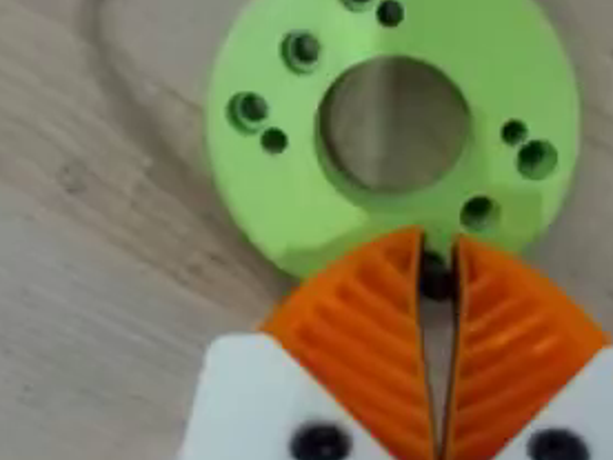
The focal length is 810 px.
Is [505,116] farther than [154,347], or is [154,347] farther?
[154,347]

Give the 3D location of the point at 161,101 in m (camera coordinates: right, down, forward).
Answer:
(-0.038, -0.034, 0.221)

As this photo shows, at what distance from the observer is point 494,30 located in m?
0.190

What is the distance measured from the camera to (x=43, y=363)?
244 mm

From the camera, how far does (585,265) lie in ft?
0.733

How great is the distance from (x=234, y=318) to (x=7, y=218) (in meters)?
0.066

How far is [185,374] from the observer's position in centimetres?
24.2

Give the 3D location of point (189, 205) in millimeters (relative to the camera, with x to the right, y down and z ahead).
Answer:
(-31, -7, 228)

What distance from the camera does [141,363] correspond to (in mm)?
242

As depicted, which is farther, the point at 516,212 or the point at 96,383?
the point at 96,383

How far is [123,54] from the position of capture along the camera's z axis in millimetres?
219

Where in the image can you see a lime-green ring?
[389,96]

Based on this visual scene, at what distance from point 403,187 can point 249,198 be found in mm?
43

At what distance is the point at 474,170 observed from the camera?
0.199 m

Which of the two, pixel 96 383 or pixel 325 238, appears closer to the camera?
pixel 325 238

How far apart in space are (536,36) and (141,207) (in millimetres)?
114

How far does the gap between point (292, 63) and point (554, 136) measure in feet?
0.217

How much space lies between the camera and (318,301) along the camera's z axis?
17.6cm
